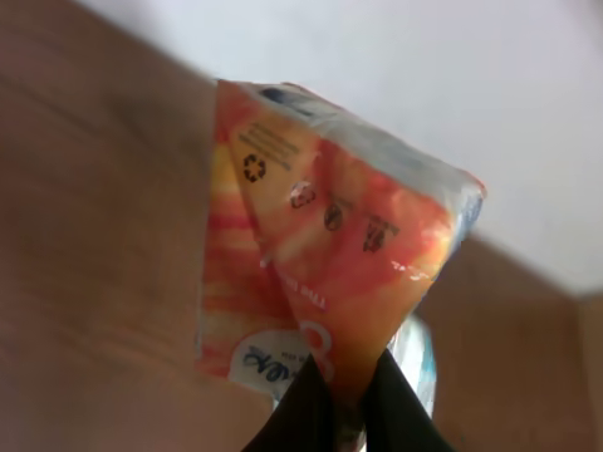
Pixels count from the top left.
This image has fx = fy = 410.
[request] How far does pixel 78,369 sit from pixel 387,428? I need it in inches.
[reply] 15.0
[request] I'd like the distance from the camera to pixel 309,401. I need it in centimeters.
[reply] 6.8
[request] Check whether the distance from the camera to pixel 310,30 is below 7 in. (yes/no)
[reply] No.
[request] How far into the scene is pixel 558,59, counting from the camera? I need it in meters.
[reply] 0.410
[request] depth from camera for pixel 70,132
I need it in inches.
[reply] 16.5
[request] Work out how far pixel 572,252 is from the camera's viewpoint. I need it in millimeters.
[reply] 825
